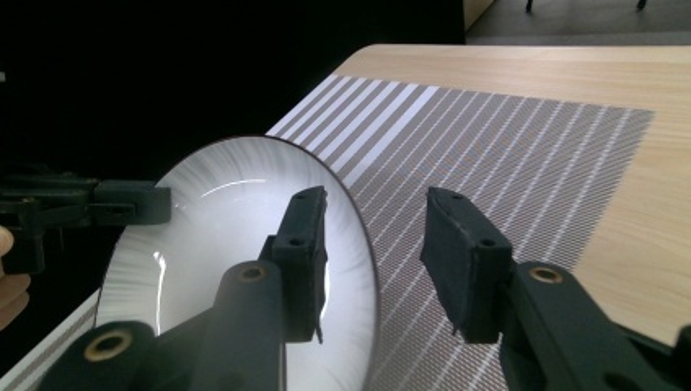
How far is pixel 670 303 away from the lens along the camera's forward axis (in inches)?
5.77

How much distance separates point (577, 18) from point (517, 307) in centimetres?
180.6

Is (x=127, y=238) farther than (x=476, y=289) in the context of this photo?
Yes

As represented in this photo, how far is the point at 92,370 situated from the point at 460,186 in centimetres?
21.4

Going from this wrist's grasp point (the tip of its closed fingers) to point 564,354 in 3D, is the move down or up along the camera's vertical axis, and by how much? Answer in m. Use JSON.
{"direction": "down", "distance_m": 0.016}

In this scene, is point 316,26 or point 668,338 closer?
point 668,338

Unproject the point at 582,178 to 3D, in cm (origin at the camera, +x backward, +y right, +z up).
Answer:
(-20.0, 13.6, 0.9)

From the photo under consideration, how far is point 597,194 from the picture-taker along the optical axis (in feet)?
0.625

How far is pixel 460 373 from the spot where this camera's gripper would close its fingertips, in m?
0.098

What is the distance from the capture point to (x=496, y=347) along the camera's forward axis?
160 mm

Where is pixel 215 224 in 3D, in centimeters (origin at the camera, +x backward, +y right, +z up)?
(-22.5, -8.2, -1.9)

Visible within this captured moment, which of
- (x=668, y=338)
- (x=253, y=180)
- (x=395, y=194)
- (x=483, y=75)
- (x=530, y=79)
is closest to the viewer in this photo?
(x=668, y=338)

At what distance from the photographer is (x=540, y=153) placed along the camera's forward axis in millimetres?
223

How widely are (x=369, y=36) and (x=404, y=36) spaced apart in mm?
151

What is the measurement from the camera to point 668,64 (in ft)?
0.759

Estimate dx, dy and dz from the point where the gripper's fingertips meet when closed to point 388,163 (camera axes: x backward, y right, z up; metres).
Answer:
(-0.160, 0.025, 0.030)

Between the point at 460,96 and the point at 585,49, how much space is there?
0.323 ft

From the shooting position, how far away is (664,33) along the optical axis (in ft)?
3.925

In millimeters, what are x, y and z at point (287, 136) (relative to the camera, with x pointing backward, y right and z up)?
(-358, -57, 59)

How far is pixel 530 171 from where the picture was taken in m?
0.217

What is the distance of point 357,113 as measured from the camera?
338 mm

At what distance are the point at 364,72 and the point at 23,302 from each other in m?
0.345

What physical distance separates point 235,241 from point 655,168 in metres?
0.240

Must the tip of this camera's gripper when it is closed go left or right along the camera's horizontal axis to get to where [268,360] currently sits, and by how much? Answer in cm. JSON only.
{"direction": "left", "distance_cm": 1.9}

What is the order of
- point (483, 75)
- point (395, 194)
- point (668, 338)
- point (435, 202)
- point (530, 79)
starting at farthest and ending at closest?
point (483, 75) > point (530, 79) > point (395, 194) > point (668, 338) > point (435, 202)

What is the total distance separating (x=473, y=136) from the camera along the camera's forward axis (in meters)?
0.257

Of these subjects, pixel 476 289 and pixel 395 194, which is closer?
pixel 476 289
